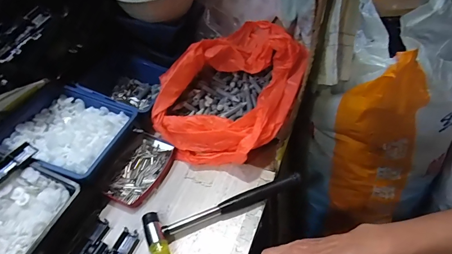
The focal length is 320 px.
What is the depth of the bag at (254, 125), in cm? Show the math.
Opposite edges: (159, 92), (298, 92)
Physical size: about 23.2 cm
Size in pixels = 298 - 159 = 139 px
Depth = focal length * physical size / size in pixels = 320 * 23.2 / 139 = 53.4 cm
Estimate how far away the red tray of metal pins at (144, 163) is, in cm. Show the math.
Opposite edges: (156, 137), (124, 206)
Physical size: about 11.8 cm
Size in pixels = sqrt((156 - 124)^2 + (206 - 137)^2) = 76 px
Depth = focal length * physical size / size in pixels = 320 * 11.8 / 76 = 49.7 cm
